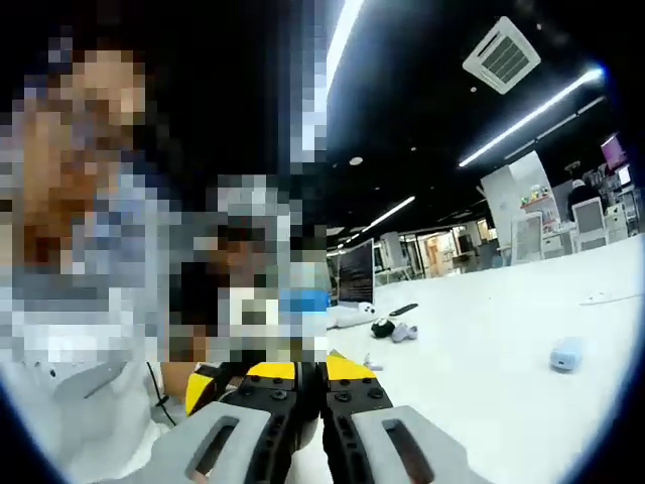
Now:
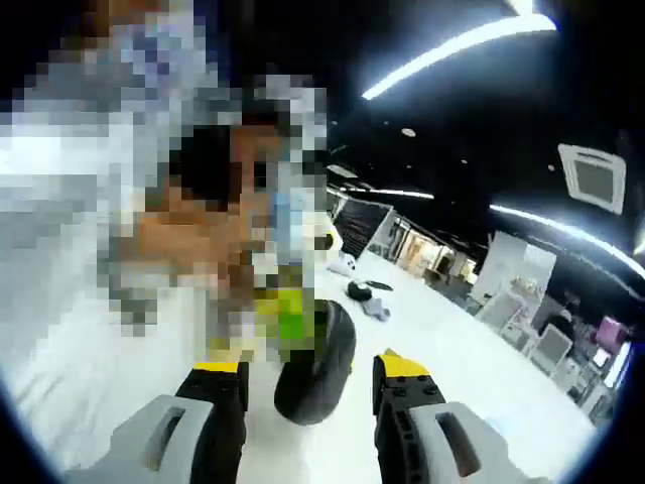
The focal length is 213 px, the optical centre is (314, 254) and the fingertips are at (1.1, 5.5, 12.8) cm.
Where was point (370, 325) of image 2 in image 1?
[403, 350]
